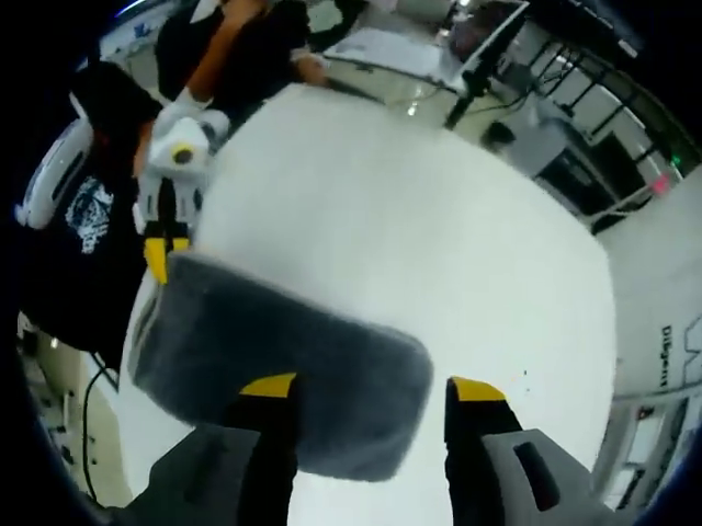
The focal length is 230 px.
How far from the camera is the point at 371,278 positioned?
0.281 meters

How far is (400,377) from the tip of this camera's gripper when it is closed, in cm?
11.4

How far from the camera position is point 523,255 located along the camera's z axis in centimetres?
36.1

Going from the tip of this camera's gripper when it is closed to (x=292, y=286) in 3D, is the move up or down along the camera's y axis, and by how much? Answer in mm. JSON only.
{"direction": "up", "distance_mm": 41}

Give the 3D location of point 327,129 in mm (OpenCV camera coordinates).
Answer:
(-67, -256, 353)

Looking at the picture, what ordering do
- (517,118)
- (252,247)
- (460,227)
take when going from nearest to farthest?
(252,247)
(460,227)
(517,118)

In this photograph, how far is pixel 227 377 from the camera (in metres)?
0.191

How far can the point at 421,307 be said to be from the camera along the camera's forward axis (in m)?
0.283

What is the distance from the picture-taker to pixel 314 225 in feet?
0.944

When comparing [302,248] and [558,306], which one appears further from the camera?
[558,306]

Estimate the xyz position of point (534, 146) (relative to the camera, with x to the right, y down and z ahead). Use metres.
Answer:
(1.454, -1.096, 1.373)

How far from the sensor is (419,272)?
29.8 cm

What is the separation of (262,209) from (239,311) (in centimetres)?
14.0

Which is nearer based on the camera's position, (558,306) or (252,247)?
(252,247)

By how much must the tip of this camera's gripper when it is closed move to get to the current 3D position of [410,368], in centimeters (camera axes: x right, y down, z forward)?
(3.7, 4.6, 10.2)

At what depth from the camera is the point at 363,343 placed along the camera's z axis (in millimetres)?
231

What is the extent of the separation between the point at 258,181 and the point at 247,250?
11.0 cm

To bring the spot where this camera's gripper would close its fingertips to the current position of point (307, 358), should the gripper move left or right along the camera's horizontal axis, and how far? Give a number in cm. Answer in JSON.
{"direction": "left", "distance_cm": 6.8}

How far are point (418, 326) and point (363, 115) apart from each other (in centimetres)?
40.4

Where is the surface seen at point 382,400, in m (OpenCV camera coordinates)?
(0.018, 0.130, 0.213)

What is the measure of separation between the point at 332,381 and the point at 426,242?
0.217 metres

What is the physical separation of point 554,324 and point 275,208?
52.0 centimetres

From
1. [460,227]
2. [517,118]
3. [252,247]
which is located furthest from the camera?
[517,118]

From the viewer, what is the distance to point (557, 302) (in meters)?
0.352

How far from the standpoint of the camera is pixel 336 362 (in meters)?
0.219

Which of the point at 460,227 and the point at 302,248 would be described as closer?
the point at 302,248

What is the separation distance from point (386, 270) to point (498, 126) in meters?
2.305
